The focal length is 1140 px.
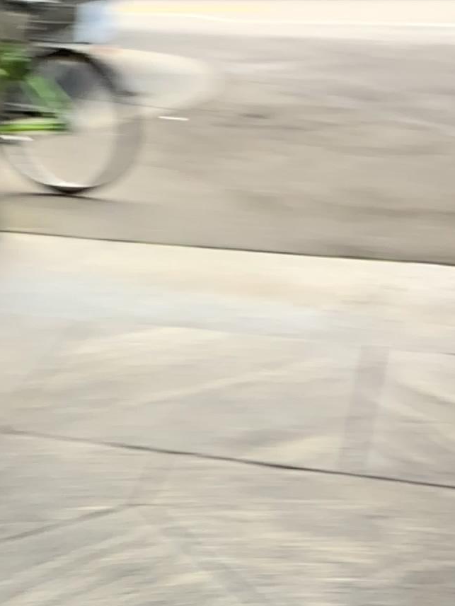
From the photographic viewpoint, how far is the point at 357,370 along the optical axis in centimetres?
362

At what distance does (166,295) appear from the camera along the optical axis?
427cm

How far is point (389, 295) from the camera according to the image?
14.2 ft

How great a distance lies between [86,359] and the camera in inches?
143

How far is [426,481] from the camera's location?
2948 millimetres

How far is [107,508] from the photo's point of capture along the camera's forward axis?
2763 millimetres

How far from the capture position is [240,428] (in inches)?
126

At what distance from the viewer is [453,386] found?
11.6 feet

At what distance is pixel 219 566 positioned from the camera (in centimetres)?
254
